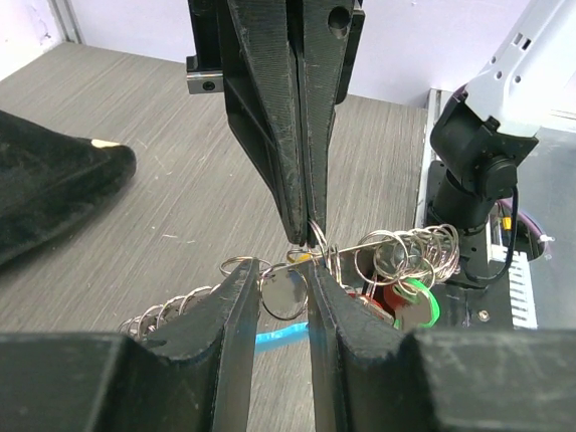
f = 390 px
The picture puts the surface at [220, 266] at a depth of 410 millimeters.
From where the picture was taken, the surface at [27, 70] is about 694 millimeters away.
Of the surface at [334, 75] and the surface at [389, 61], the lower depth value goes to the surface at [334, 75].
The real-world distance between the surface at [389, 61] and the surface at [220, 266] is approximately 486 millimeters.
The distance from the camera to the surface at [72, 228] is 452 millimeters.
